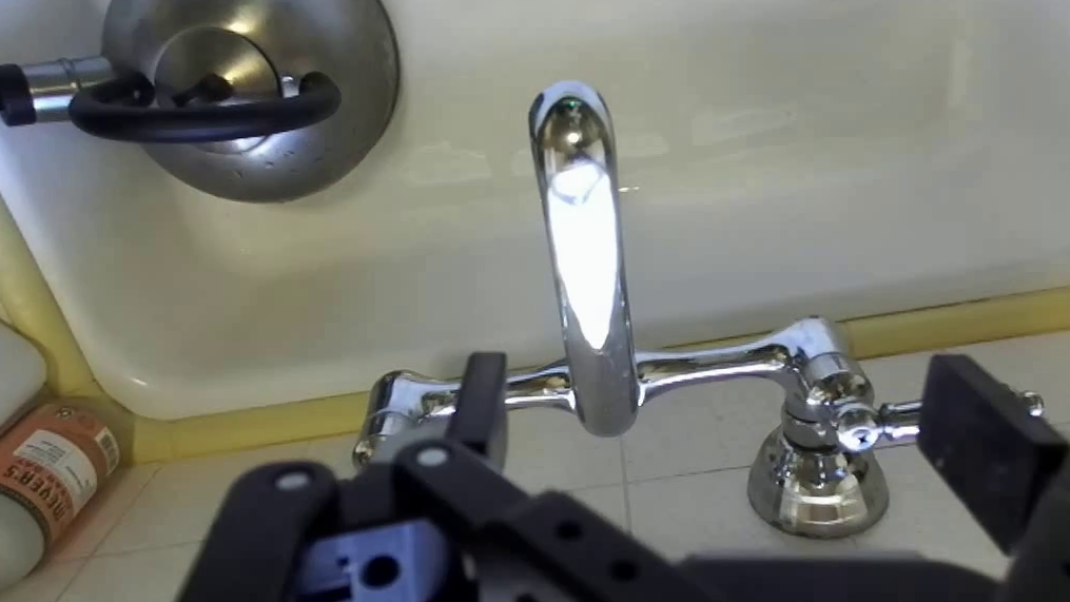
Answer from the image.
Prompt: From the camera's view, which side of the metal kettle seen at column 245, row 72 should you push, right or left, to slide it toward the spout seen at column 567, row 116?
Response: left

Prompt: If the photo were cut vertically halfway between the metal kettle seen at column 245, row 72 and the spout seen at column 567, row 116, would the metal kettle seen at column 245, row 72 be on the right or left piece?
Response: left

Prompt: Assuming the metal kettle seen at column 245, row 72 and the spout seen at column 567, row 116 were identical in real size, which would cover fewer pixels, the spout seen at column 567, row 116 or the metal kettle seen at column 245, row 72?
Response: the metal kettle

